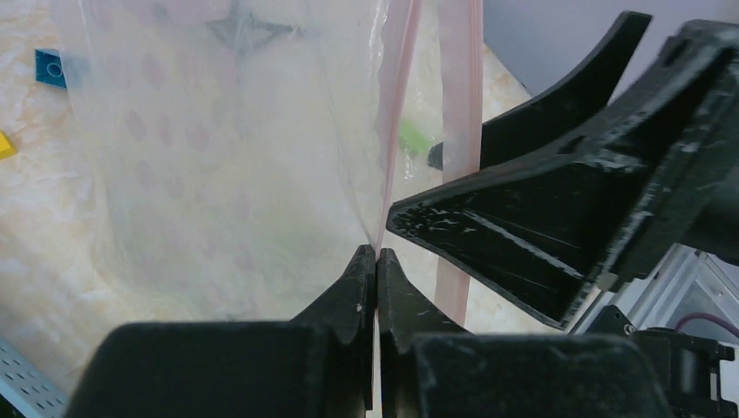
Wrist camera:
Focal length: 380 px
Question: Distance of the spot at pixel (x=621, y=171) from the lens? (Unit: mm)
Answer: 112 mm

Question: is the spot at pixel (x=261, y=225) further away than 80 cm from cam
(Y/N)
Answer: N

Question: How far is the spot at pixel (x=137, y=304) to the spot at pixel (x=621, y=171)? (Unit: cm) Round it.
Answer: 39 cm

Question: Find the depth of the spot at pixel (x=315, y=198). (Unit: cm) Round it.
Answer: 43 cm

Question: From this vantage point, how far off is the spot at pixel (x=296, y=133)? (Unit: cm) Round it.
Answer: 45 cm

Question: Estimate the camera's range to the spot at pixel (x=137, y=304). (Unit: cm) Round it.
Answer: 34 cm

